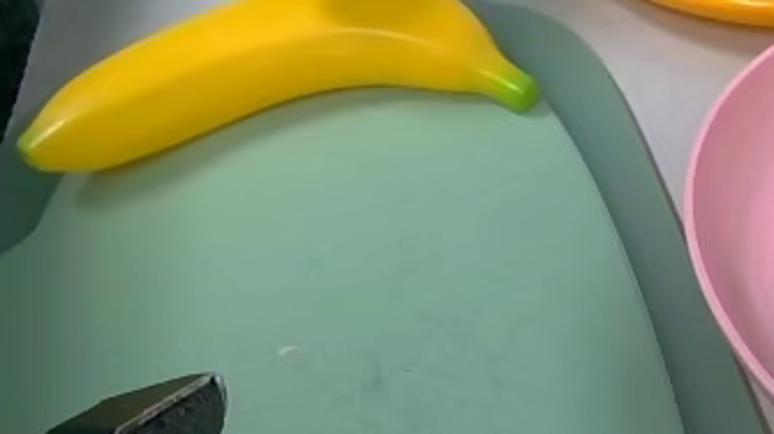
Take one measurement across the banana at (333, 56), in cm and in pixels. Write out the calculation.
True span ≈ 13.8 cm
Endpoints: (54, 96), (489, 34)
Apparent span = √((489 − 54)² + (96 − 34)²) = 439 px
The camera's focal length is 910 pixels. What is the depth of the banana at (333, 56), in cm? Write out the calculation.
Distance = focal length × true span / apparent span = 910 × 13.8 / 439 = 28.6 cm
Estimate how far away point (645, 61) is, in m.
0.304
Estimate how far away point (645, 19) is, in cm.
31.9
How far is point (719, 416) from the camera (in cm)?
21.2
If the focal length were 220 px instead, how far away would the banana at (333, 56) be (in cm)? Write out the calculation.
Distance = focal length × true span / apparent span = 220 × 13.8 / 439 = 6.9 cm
